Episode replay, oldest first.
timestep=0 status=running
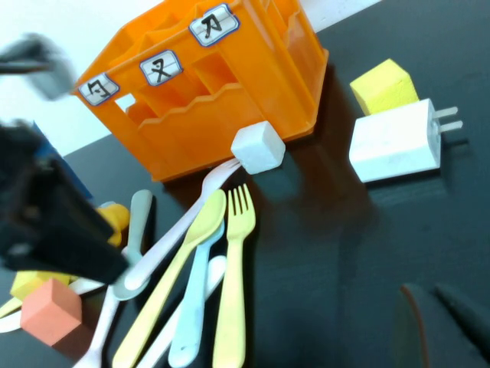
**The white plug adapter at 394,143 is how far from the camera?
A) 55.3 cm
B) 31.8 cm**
B

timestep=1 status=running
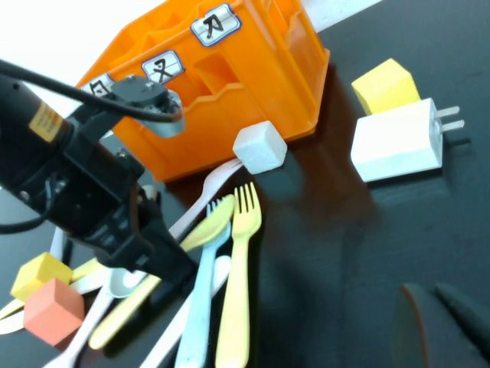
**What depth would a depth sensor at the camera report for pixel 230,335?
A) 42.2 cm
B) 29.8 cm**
B

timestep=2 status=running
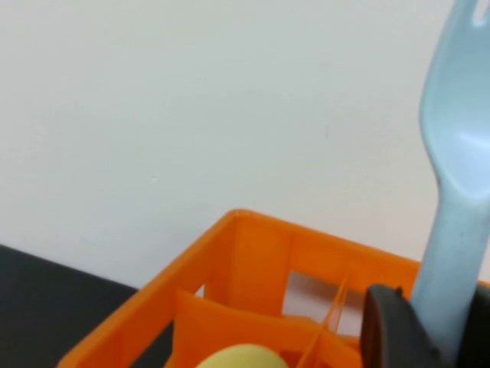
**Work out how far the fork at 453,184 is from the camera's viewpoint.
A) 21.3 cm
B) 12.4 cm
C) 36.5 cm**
B

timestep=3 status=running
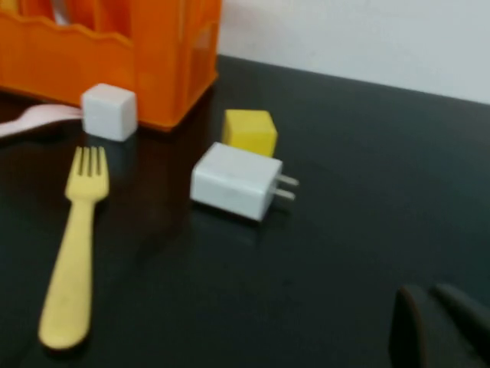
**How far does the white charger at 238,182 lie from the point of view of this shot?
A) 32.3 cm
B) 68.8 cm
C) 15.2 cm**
A

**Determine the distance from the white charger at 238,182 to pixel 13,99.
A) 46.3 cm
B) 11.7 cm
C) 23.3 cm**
C

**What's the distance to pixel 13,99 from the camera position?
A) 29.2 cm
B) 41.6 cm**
B

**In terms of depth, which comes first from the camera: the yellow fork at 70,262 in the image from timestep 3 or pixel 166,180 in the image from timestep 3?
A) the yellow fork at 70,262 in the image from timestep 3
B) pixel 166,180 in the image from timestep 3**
A

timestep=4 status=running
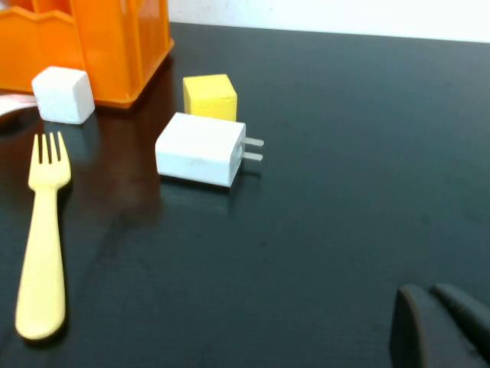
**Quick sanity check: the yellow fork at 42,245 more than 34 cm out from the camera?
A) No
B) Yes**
A

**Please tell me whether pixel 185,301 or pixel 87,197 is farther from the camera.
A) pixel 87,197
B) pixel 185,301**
A

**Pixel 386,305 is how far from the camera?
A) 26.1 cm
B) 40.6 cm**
A

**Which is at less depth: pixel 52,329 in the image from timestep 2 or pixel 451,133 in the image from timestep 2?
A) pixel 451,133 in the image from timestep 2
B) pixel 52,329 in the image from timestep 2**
A

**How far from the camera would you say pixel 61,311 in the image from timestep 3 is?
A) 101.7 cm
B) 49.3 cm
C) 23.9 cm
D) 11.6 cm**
C

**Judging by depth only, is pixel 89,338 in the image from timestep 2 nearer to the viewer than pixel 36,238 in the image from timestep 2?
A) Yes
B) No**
A

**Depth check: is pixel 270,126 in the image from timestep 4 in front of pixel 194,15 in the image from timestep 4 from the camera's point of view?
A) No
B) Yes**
B

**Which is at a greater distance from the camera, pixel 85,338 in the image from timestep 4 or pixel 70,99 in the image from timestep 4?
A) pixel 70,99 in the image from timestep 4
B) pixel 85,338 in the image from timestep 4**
A

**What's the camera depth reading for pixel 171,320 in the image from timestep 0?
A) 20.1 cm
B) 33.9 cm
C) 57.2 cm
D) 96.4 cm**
B

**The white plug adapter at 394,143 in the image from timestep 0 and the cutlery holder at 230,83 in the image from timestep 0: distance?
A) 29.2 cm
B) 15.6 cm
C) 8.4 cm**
B

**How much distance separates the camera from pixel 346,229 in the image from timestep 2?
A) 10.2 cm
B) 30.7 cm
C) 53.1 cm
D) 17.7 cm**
B

